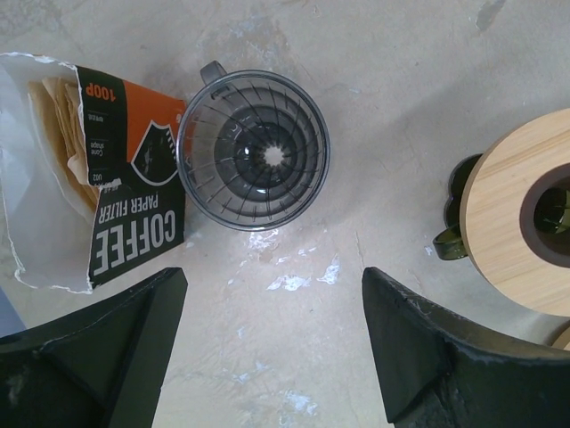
Please tell me whether the dark dripper @ x=254, y=152 or the paper filters @ x=62, y=134 is farther from the camera. The dark dripper.
Please tell me whether the filter bag @ x=134, y=214 or the point at x=431, y=131 is farther from the camera. The point at x=431, y=131.
Please tell me whether the point at x=250, y=272 or the point at x=517, y=128 is farther from the camera. The point at x=250, y=272.
I'd like the distance from the camera to the table @ x=401, y=107. Roughly is fine. 289 millimetres.
